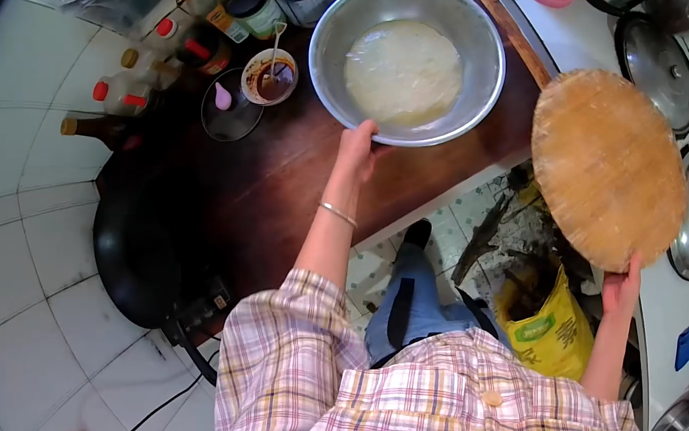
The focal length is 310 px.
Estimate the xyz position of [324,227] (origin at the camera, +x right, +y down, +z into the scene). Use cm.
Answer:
(-2.6, 1.5, 40.0)

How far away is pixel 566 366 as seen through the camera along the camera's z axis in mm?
1059

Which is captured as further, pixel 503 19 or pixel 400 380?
pixel 503 19

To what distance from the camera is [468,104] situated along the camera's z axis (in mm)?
488

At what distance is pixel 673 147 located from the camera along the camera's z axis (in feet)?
1.140

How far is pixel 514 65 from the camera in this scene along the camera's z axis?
20.88 inches

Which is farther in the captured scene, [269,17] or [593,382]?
[269,17]

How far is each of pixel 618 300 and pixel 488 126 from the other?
0.409 meters

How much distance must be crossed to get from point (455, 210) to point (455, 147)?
815 mm

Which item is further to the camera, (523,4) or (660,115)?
(523,4)

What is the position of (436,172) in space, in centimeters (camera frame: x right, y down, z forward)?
(17.1, -8.3, 56.9)

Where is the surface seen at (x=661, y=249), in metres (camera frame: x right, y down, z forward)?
(0.566, 0.048, 0.339)

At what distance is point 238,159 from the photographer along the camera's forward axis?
2.073ft

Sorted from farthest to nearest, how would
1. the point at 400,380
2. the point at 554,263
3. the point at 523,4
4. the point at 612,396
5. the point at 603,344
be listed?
the point at 554,263, the point at 523,4, the point at 603,344, the point at 612,396, the point at 400,380

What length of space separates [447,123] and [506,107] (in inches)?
6.98

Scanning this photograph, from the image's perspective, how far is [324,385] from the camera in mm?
264

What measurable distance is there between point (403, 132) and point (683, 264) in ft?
2.826

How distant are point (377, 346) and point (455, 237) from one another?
3.102 feet

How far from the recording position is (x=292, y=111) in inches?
24.11

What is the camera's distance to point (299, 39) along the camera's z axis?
566 mm

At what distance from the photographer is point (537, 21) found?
0.492 m

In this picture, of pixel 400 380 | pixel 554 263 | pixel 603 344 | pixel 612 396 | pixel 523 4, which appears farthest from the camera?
pixel 554 263

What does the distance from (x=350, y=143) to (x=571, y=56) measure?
546mm
